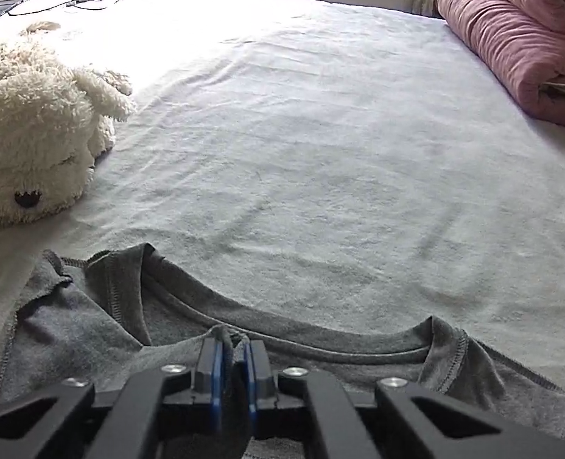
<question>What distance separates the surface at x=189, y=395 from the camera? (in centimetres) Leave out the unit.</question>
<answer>10</answer>
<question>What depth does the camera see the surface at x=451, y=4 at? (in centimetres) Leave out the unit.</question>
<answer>95</answer>
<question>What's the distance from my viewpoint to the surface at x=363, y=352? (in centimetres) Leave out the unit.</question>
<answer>26</answer>
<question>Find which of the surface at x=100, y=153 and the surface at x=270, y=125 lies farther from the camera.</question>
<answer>surface at x=270, y=125</answer>
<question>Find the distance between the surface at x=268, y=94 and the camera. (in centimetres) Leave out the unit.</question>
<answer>57</answer>
